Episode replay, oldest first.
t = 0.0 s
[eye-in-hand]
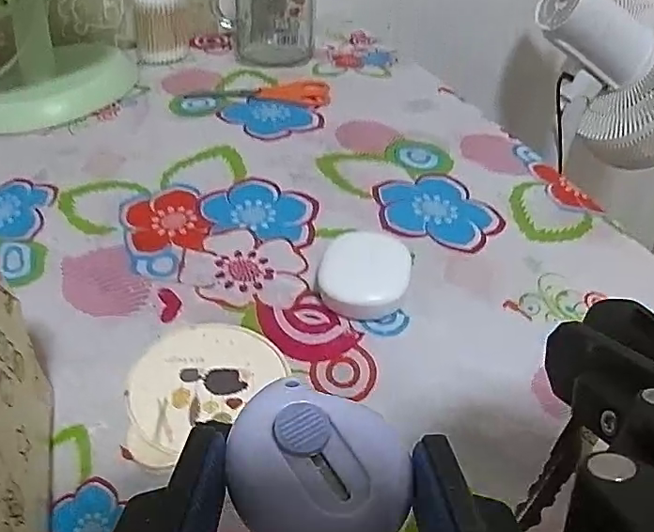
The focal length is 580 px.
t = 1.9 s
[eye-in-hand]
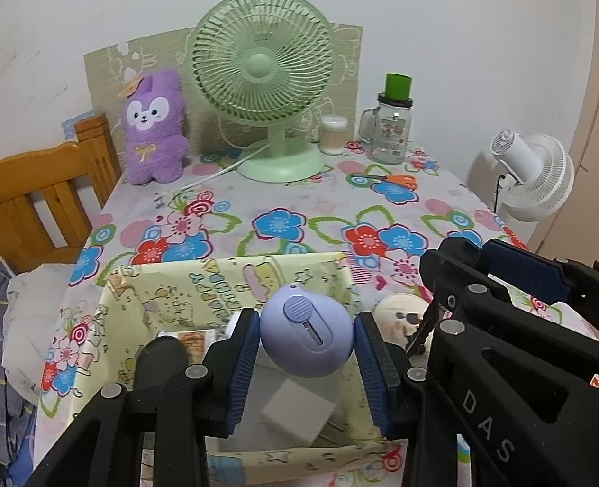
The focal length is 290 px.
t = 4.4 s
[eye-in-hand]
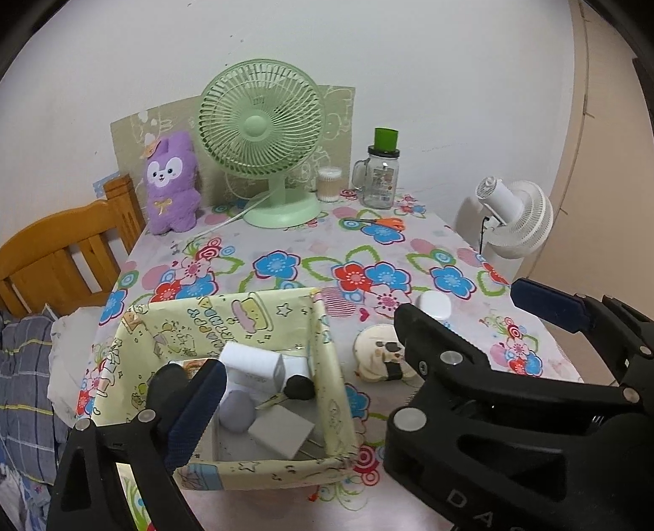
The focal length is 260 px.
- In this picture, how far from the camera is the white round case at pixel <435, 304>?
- 328 millimetres
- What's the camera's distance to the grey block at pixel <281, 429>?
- 183 millimetres
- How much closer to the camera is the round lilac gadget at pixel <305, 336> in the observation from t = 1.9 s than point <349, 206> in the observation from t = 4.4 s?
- 485 millimetres
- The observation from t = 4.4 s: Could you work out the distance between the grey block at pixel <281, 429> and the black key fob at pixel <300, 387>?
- 52 millimetres
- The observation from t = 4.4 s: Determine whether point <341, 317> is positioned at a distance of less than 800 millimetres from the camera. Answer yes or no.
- yes
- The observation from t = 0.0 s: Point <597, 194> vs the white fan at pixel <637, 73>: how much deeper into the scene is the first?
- 476 millimetres
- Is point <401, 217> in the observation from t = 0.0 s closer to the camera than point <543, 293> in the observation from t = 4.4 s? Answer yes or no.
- no
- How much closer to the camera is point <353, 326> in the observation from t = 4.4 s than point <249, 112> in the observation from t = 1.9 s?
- 81 millimetres
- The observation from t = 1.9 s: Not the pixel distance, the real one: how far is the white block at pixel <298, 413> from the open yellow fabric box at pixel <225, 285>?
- 117 millimetres
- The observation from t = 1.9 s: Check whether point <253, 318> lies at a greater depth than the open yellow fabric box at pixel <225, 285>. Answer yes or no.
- no
